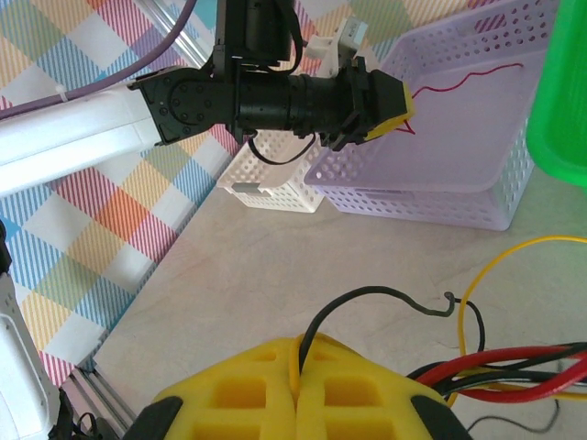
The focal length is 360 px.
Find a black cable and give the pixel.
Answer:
(374,291)

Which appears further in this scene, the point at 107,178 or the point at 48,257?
the point at 107,178

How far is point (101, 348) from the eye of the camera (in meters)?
0.72

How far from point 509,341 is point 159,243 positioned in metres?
0.75

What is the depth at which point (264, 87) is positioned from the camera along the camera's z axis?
332 mm

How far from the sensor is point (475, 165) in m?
0.44

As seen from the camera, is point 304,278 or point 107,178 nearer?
point 304,278

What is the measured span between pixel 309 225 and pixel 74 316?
1.769 ft

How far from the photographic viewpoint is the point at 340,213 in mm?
541

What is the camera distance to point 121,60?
0.79m

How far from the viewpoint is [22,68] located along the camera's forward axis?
0.67 m

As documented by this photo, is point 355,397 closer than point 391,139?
Yes

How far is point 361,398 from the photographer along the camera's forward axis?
7.2cm

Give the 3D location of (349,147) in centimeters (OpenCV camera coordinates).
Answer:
(9.1, -11.2, 54.2)

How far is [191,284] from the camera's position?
0.67 meters

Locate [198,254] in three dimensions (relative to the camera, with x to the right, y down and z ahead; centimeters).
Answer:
(-18.3, 6.7, 72.6)

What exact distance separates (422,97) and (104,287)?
0.73 meters

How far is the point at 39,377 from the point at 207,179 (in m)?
0.63
